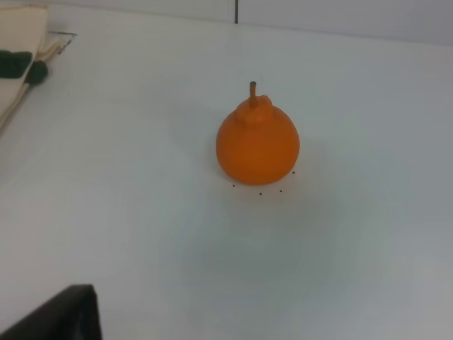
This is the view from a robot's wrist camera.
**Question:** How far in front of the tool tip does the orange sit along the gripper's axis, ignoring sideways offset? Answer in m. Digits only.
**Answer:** 0.308

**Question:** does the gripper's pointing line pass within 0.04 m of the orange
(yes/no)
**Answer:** no

